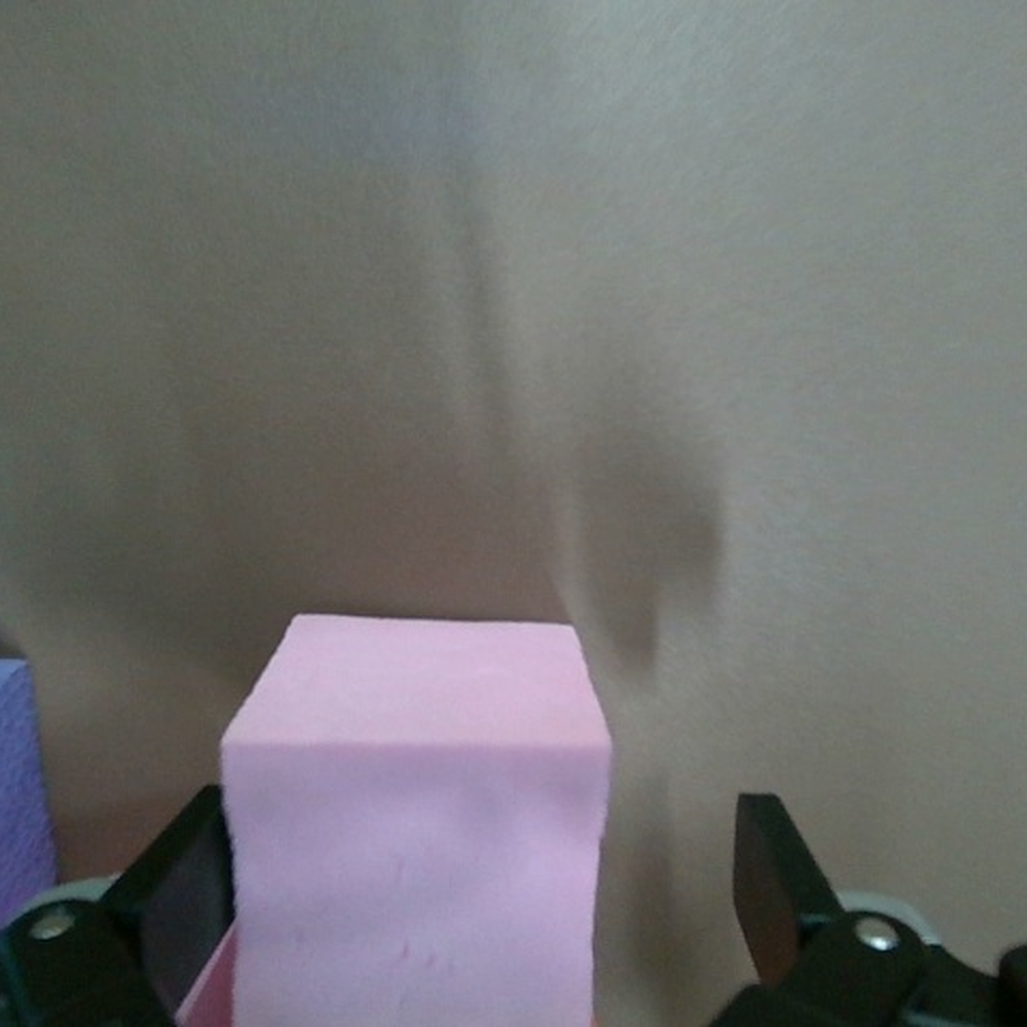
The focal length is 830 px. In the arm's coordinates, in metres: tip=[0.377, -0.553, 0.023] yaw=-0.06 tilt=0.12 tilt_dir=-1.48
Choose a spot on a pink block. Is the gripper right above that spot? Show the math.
Pink block: at (420, 837)
Where the gripper would land: (493, 836)
Offset right in the picture ≈ -0.010 m
Offset up in the picture ≈ 0.017 m
Picture right, in the arm's axes = (cos(yaw), sin(yaw)) = (cos(-0.06), sin(-0.06)) = (0.998, -0.060)
Picture up, in the arm's axes = (-sin(yaw), cos(yaw)) = (0.060, 0.998)
Move = offset right × picture right + offset up × picture up = -0.010 × (0.998, -0.060) + 0.017 × (0.060, 0.998) = (-0.009, 0.018) m
Target = tip + move = (0.377, -0.553) + (-0.009, 0.018) = (0.368, -0.535) m
Distance to move = √((-0.009)² + 0.018²) = 0.02012 m
Lined up (within 0.02 m)? 0.02012 ≥ 0.02, so no
